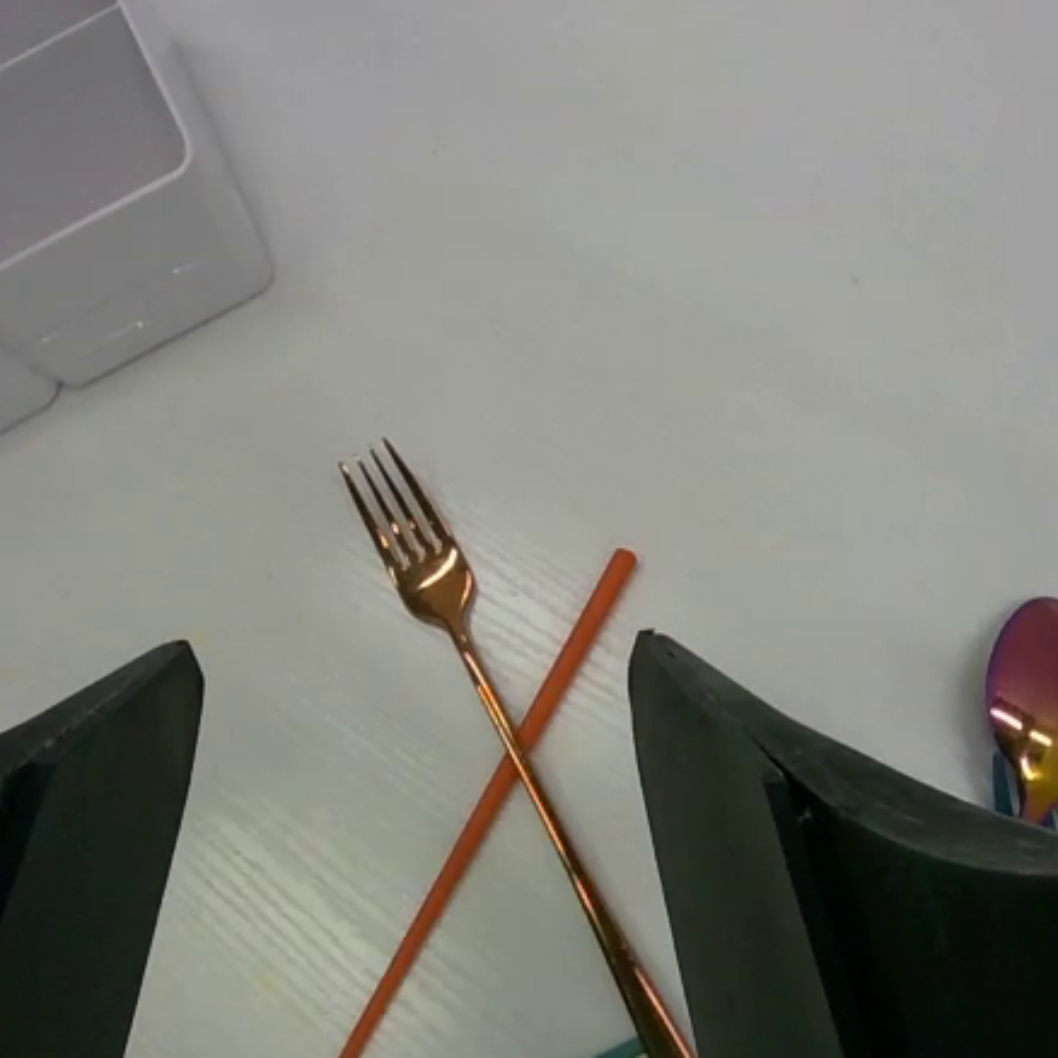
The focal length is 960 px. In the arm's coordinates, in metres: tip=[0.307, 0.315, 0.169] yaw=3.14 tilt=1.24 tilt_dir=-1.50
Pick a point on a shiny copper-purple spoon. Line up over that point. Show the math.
Shiny copper-purple spoon: pixel (1051, 689)
Where the gripper would land: (545, 771)
Offset right in the image ≈ 0.135 m
Offset up in the image ≈ 0.013 m
Image right, in the arm's axes = (cos(yaw), sin(yaw)) = (cos(3.14), sin(3.14)) = (-1.000, 0.002)
Image up, in the arm's axes = (-sin(yaw), cos(yaw)) = (-0.002, -1.000)
Move = offset right * image right + offset up * image up = 0.135 * (-1.000, 0.002) + 0.013 * (-0.002, -1.000) = (-0.135, -0.013) m
Goal = tip + move = (0.307, 0.315) + (-0.135, -0.013) = (0.172, 0.302) m
Length of the move = sqrt((-0.135)^2 + (-0.013)^2) = 0.136 m
Lined up before the move (within 0.02 m)? 0.136 >= 0.02, so no
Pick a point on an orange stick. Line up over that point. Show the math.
Orange stick: pixel (621, 561)
Where the gripper would land: (545, 771)
Offset right in the image ≈ 0.027 m
Offset up in the image ≈ 0.061 m
Image right, in the arm's axes = (cos(yaw), sin(yaw)) = (cos(3.14), sin(3.14)) = (-1.000, 0.002)
Image up, in the arm's axes = (-sin(yaw), cos(yaw)) = (-0.002, -1.000)
Move = offset right * image right + offset up * image up = 0.027 * (-1.000, 0.002) + 0.061 * (-0.002, -1.000) = (-0.027, -0.061) m
Goal = tip + move = (0.307, 0.315) + (-0.027, -0.061) = (0.280, 0.254) m
Length of the move = sqrt((-0.027)^2 + (-0.061)^2) = 0.067 m
Lined up before the move (within 0.02 m)? 0.067 >= 0.02, so no
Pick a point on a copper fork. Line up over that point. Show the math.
Copper fork: pixel (411, 537)
Where the gripper would land: (545, 771)
Offset right in the image ≈ -0.038 m
Offset up in the image ≈ 0.075 m
Image right, in the arm's axes = (cos(yaw), sin(yaw)) = (cos(3.14), sin(3.14)) = (-1.000, 0.002)
Image up, in the arm's axes = (-sin(yaw), cos(yaw)) = (-0.002, -1.000)
Move = offset right * image right + offset up * image up = -0.038 * (-1.000, 0.002) + 0.075 * (-0.002, -1.000) = (0.038, -0.075) m
Goal = tip + move = (0.307, 0.315) + (0.038, -0.075) = (0.345, 0.240) m
Length of the move = sqrt(0.038^2 + (-0.075)^2) = 0.084 m
Lined up before the move (within 0.02 m)? 0.084 >= 0.02, so no
